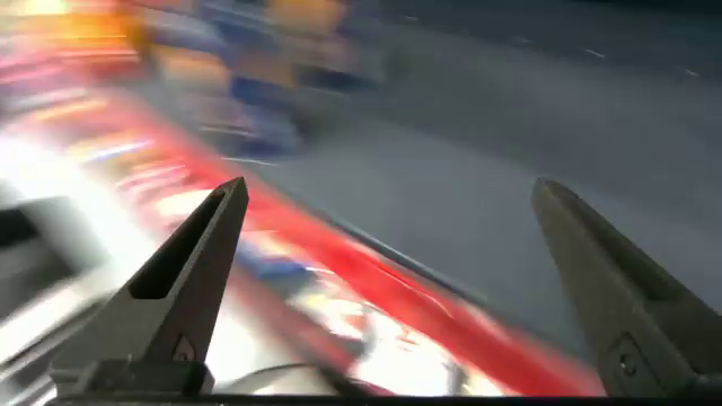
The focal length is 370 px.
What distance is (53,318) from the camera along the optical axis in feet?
1.329

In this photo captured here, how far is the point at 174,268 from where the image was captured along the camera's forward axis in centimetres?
8.9

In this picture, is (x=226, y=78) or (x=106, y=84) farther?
(x=106, y=84)

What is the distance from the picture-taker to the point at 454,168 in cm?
29.9

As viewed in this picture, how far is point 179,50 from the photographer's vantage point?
0.277 metres

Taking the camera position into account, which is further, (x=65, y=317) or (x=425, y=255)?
(x=65, y=317)

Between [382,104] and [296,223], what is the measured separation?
0.148 metres

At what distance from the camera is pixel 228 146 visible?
363 mm

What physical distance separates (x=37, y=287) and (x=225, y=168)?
0.302 metres

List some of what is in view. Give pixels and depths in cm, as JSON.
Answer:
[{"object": "blue cans", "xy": [260, 91], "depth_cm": 33.4}]

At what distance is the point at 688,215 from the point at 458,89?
20.2cm

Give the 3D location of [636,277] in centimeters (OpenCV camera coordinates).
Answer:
(6.3, 1.7, 8.3)

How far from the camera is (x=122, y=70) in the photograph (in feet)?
1.575

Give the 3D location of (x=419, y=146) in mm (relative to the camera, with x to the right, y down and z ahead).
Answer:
(53, -48, 321)

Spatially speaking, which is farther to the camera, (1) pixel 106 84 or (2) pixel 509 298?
(1) pixel 106 84

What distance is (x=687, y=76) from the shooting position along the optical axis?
302 millimetres

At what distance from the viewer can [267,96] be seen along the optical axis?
13.46 inches
